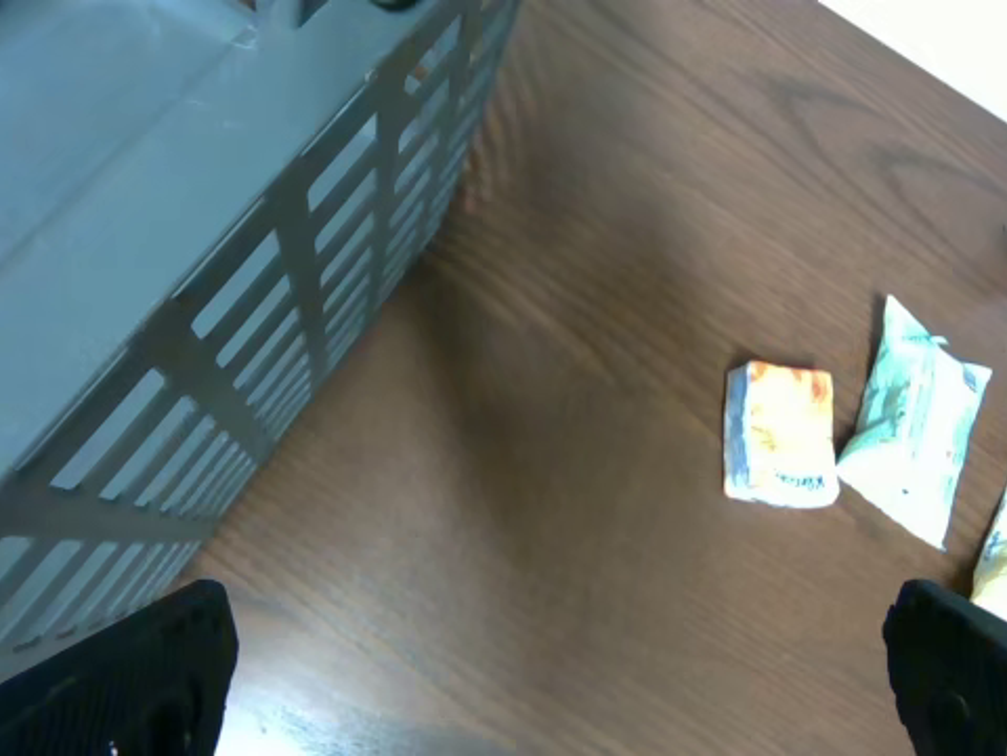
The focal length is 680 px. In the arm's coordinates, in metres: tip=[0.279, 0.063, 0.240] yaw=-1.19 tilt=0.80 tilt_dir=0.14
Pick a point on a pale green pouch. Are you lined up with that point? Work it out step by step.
Pale green pouch: pixel (901, 460)
Going straight down, the gripper lands at: (427, 607)
Offset right in the image ≈ 0.243 m
Offset up in the image ≈ 0.076 m
Image right, in the arm's axes = (cos(yaw), sin(yaw)) = (cos(-1.19), sin(-1.19)) = (0.372, -0.928)
Image up, in the arm's axes = (-sin(yaw), cos(yaw)) = (0.928, 0.372)
Move = offset right * image right + offset up * image up = 0.243 * (0.372, -0.928) + 0.076 * (0.928, 0.372) = (0.161, -0.197) m
New position = tip + move = (0.279, 0.063) + (0.161, -0.197) = (0.440, -0.134) m
Distance to move = sqrt(0.161^2 + (-0.197)^2) = 0.254 m
Lined up (within 0.02 m)? 0.254 >= 0.02, so no
